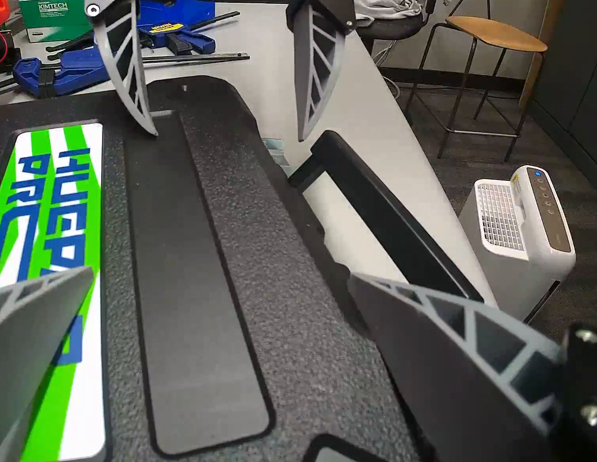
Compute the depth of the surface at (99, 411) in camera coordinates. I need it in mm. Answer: 84 mm
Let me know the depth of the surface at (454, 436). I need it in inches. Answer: 3.0 in
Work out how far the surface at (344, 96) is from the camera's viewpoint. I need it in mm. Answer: 475 mm
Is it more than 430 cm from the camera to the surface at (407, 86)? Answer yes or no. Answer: No
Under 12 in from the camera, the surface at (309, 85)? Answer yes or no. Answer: Yes
